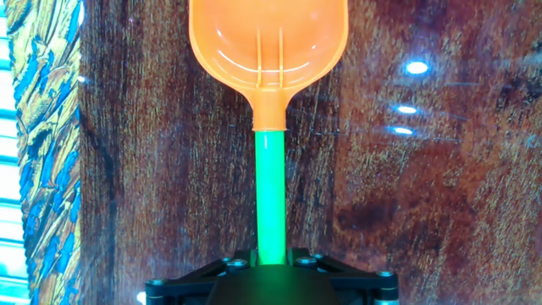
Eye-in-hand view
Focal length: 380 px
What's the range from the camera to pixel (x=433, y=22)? 289mm
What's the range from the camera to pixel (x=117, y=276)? 358mm
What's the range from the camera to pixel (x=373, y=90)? 304mm
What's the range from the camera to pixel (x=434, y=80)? 301mm
